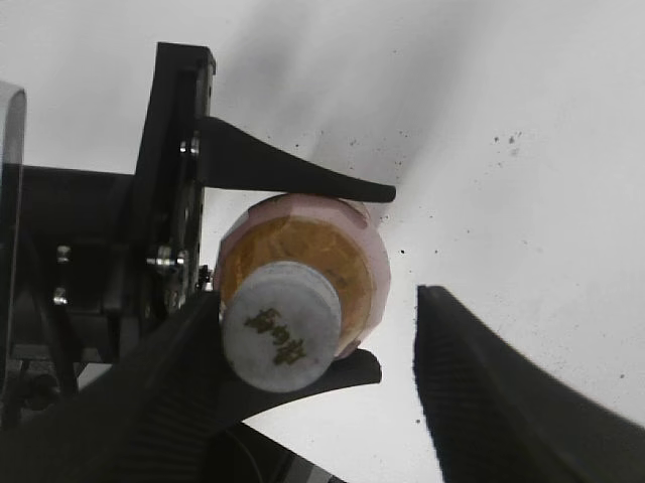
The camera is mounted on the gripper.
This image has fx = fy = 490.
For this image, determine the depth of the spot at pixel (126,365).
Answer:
84 millimeters
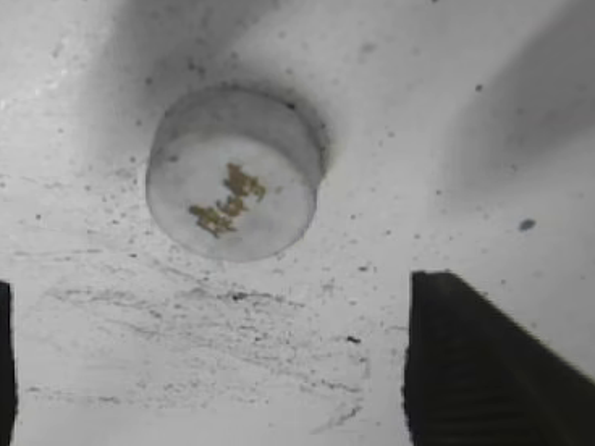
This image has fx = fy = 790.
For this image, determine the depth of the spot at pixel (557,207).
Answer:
139 millimeters
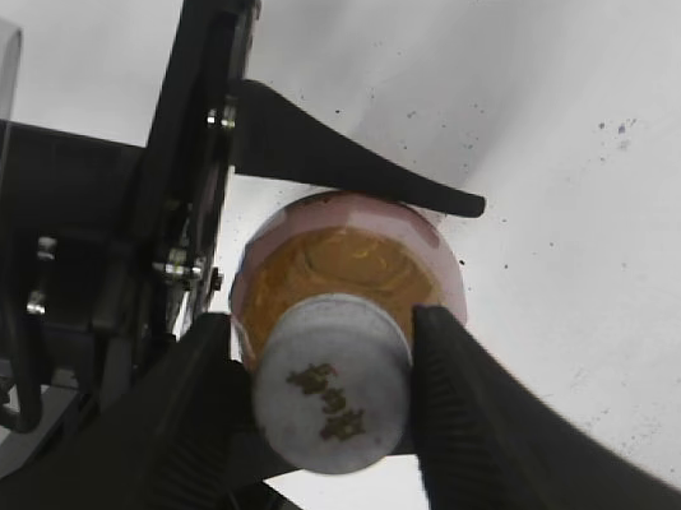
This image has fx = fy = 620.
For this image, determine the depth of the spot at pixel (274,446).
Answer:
110 millimeters
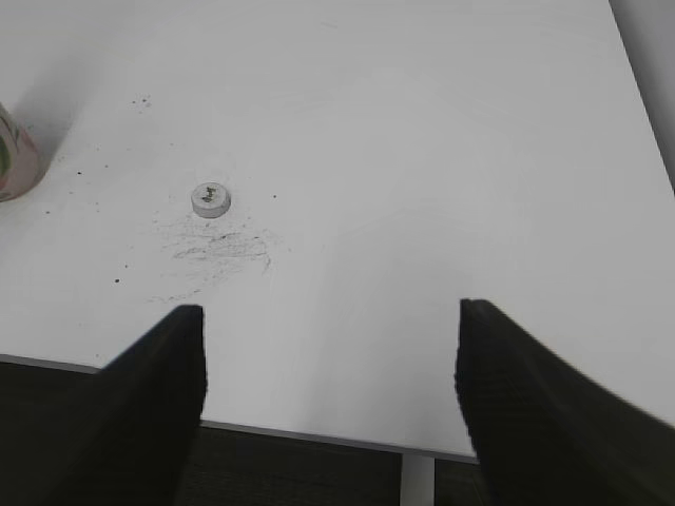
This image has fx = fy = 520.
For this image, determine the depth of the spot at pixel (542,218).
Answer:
446 millimeters
